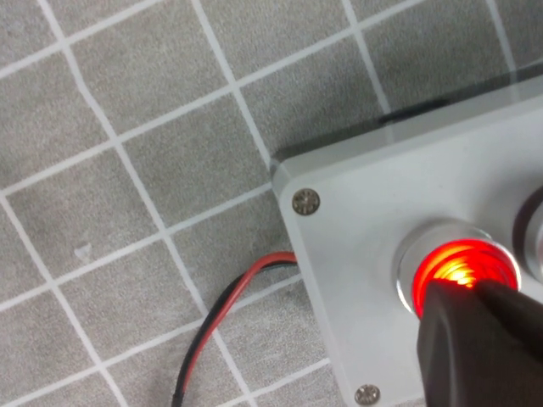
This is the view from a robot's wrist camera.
(1) Which object has the greater depth, the surface at (x=301, y=341) or the surface at (x=508, y=236)? Reply in plain English.
Solution: Comparing how far the surface at (x=301, y=341) and the surface at (x=508, y=236) are from the camera, the farther is the surface at (x=301, y=341).
(2) how far away is the surface at (x=142, y=216) from the camera in this shot
Reply in plain English.
Solution: The depth of the surface at (x=142, y=216) is 19.5 cm.
(3) Could you estimate how far the surface at (x=455, y=264) is from the camera? Reply in plain English.
Solution: The distance from the camera to the surface at (x=455, y=264) is 11.7 cm.
(4) The surface at (x=350, y=68) vs the surface at (x=327, y=281), which is nearer the lens? Reply in plain English.
Solution: Between the surface at (x=350, y=68) and the surface at (x=327, y=281), the one more in the foreground is the surface at (x=327, y=281).
(5) From where this photo was taken, how far away is the surface at (x=366, y=219)? Reply in plain English.
Solution: The camera sees the surface at (x=366, y=219) at a depth of 12.9 cm.
